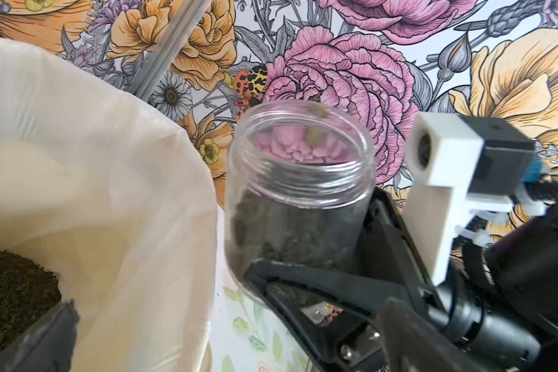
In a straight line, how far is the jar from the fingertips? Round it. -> Approximately 3 inches
